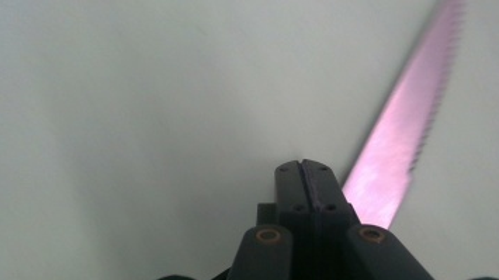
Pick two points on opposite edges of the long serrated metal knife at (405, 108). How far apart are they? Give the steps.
Real size ≈ 1.7 cm
Edges: (388, 100), (431, 120)
Size in pixels = √((431 − 388)² + (120 − 100)²) = 47 px
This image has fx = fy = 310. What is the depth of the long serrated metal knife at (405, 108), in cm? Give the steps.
Distance from the camera = focal length × real size / size in pixels = 310 × 1.7 / 47 = 11.2 cm
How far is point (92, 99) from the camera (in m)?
0.118
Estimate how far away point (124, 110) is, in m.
0.117
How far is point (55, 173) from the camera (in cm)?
11.8
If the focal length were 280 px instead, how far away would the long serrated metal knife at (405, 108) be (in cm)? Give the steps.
Distance from the camera = focal length × real size / size in pixels = 280 × 1.7 / 47 = 10.1 cm
